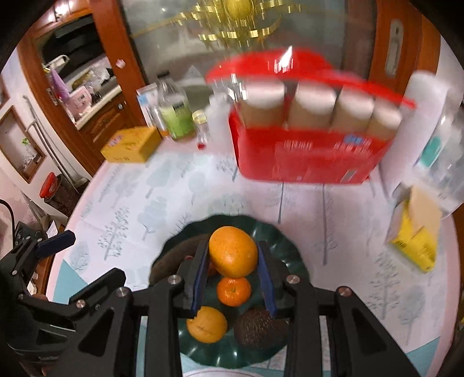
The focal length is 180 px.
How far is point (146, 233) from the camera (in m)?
0.313
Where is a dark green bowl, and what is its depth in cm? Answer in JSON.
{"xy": [257, 229], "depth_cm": 27.2}
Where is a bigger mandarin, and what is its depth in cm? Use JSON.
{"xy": [232, 249], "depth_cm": 10.9}
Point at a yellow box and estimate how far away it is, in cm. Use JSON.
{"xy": [134, 144], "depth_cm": 40.3}
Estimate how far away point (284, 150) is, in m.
0.248
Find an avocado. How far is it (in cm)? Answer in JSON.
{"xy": [255, 329], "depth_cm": 16.5}
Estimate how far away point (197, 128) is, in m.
0.410
